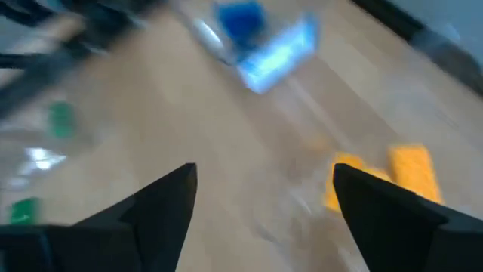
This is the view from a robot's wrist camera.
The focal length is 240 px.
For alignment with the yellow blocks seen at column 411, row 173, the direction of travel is right.
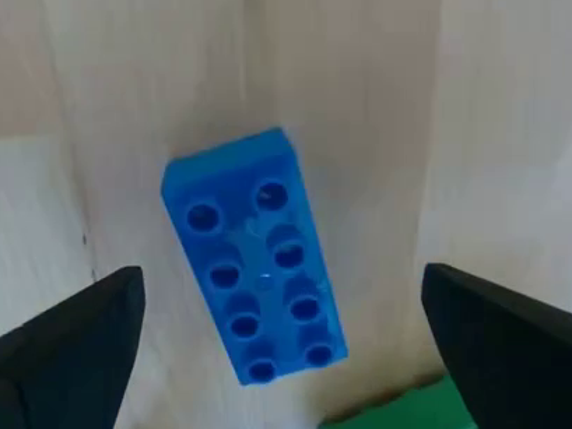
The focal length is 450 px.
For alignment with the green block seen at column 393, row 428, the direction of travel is right.
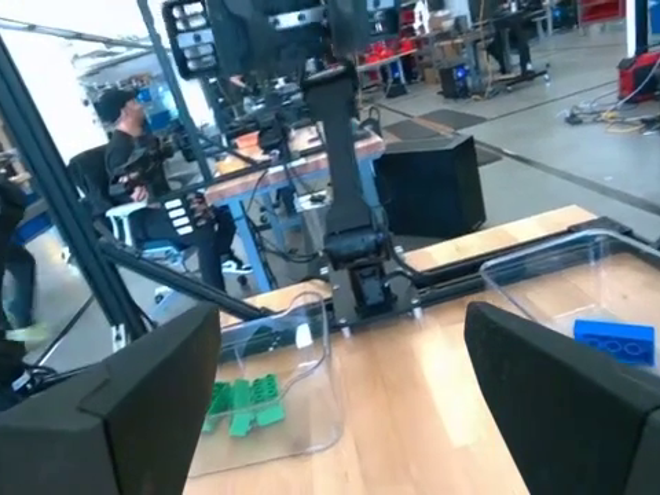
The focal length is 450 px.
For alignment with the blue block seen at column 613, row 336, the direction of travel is right.
